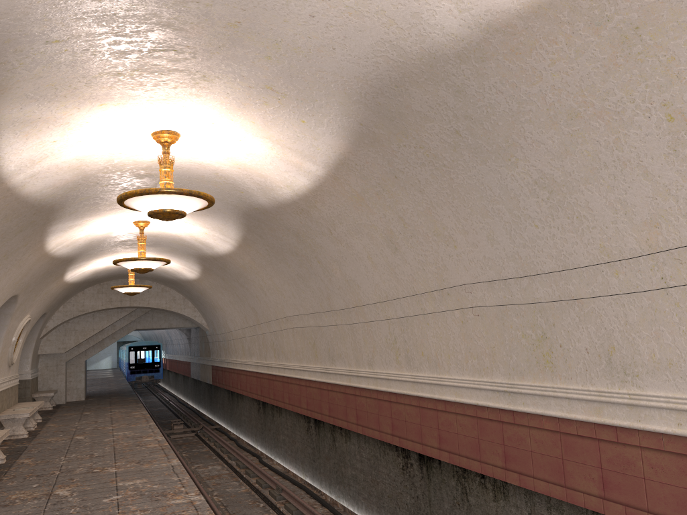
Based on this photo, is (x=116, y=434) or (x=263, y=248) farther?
(x=116, y=434)

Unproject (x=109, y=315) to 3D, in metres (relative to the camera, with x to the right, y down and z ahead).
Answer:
(-7.93, 1.97, 20.19)

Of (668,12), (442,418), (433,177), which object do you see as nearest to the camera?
(668,12)

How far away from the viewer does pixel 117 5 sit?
3.87 metres

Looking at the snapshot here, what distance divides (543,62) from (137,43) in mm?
2894

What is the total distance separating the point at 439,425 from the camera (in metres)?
6.70

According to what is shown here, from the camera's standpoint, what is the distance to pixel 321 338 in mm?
10156

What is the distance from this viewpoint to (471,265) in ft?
18.6

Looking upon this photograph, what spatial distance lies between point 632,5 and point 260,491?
10289mm

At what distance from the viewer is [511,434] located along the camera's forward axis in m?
5.50

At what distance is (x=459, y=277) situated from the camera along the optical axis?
5.93 m

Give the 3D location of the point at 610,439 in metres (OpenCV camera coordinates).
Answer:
(1.98, 1.35, 4.43)

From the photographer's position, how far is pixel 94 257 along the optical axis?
45.3 ft

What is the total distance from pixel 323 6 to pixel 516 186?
1969 millimetres

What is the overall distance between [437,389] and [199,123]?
3.88 m

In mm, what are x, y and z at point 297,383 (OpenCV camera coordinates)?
(-901, 2478, 11659)

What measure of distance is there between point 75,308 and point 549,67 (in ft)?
60.5

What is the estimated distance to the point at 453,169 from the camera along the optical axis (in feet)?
16.6

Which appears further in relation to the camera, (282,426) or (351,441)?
(282,426)

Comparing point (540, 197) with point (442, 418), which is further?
point (442, 418)

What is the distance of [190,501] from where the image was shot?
21.8 feet

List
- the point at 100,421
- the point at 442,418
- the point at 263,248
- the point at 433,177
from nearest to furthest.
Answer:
the point at 433,177, the point at 442,418, the point at 263,248, the point at 100,421

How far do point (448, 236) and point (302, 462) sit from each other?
7501mm
